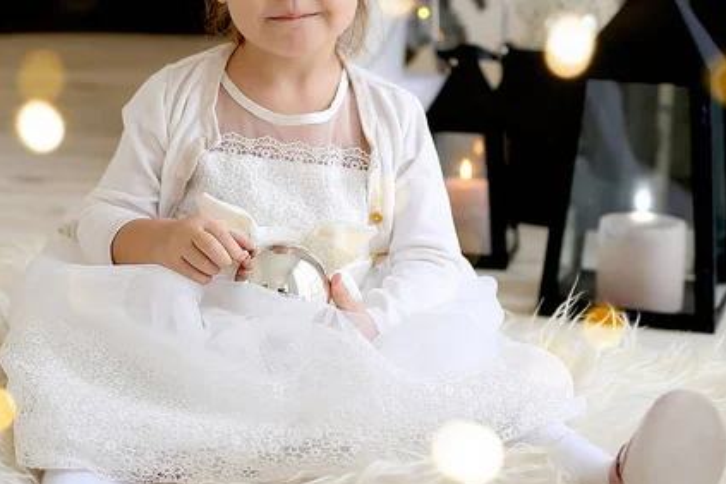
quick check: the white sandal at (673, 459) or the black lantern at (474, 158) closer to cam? white sandal
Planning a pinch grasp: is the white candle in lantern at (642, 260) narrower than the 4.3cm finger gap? no
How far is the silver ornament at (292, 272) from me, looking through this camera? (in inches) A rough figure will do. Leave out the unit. 73
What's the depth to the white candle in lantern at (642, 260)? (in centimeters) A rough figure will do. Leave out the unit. 232
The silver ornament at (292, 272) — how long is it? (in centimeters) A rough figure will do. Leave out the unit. 8
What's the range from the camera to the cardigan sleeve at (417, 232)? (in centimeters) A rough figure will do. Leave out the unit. 198
